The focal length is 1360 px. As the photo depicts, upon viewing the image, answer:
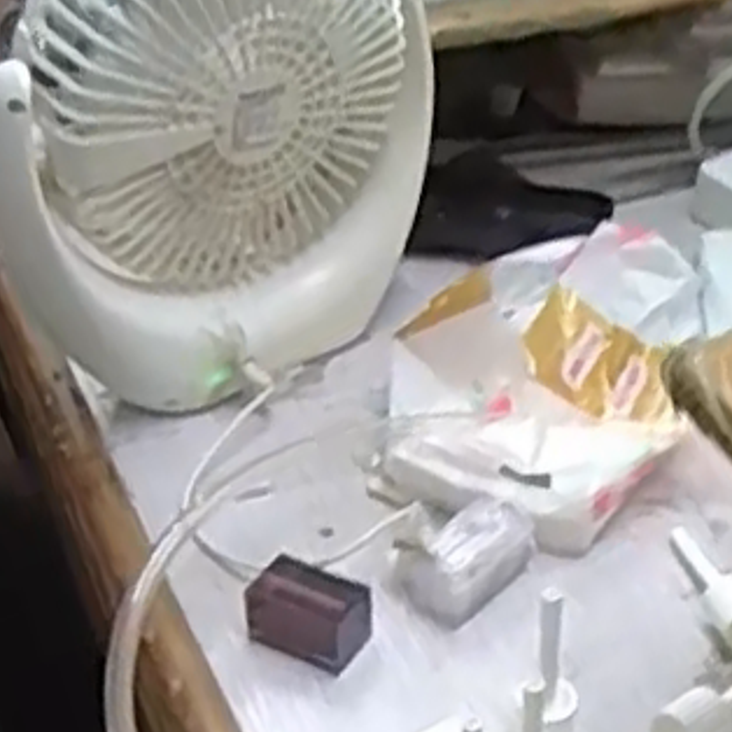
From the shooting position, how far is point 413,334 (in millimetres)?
561

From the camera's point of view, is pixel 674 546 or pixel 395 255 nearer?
pixel 674 546

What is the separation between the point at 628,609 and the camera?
19.29 inches

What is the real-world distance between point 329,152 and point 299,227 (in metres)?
0.041

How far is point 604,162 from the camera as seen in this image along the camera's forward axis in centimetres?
79.0

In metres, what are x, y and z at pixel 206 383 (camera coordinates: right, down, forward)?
(-0.069, 0.008, 0.589)

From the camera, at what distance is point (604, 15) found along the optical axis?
2.279 ft

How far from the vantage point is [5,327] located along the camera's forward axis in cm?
74.4

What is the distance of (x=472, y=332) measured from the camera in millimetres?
538

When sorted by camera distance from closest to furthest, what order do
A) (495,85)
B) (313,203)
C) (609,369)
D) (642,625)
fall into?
(642,625), (609,369), (313,203), (495,85)

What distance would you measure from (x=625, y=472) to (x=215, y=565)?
15.9 cm

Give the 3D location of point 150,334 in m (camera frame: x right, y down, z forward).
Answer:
(-0.093, -0.014, 0.590)

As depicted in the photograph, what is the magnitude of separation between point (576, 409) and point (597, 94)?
0.360 metres

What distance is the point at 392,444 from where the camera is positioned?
53.2 centimetres

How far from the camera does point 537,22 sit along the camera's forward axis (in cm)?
66.5

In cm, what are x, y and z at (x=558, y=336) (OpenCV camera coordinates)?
(7.9, -1.2, 55.4)

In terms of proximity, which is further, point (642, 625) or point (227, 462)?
point (227, 462)

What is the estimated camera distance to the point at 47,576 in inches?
36.63

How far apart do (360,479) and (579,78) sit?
39.6 centimetres

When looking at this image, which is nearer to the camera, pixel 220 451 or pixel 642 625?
pixel 642 625

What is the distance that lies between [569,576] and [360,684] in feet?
0.303

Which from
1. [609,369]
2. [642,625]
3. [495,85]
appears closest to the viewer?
[642,625]

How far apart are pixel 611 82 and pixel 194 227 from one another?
0.368 meters
